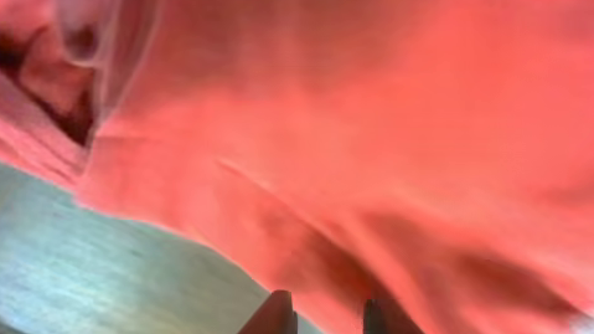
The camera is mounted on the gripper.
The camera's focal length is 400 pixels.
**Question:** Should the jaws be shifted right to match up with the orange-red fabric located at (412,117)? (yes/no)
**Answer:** yes

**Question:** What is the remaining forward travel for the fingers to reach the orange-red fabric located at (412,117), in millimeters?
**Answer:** 53 mm or so.

